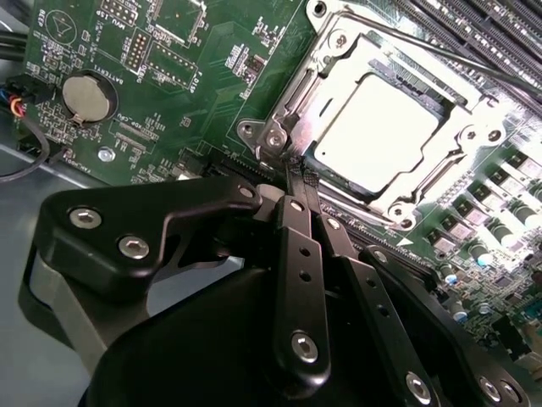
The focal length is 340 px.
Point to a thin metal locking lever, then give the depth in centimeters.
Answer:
(447, 55), 13.0 centimeters

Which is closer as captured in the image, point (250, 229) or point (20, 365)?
point (250, 229)

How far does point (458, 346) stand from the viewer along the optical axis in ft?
0.275

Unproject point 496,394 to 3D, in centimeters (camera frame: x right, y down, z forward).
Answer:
(5.1, 4.3, 7.4)

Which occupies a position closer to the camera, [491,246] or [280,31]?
[280,31]

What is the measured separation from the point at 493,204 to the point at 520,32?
0.074 metres

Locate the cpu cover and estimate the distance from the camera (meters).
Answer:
(315, 89), 0.135 meters

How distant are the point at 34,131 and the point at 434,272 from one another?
209mm

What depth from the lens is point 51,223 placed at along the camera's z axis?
0.221 ft

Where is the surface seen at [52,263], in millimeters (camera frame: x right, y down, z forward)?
(-45, 13, 69)

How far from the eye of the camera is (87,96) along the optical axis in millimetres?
141

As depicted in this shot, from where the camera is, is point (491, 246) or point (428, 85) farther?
point (491, 246)

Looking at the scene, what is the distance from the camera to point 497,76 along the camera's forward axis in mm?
133

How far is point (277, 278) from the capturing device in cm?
7.9

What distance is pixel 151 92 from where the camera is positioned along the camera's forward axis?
14.5cm

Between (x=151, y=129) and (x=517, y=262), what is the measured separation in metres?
0.205

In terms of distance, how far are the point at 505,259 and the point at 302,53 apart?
0.155 m

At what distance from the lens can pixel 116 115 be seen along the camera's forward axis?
5.95 inches

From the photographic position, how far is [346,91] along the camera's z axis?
0.134m
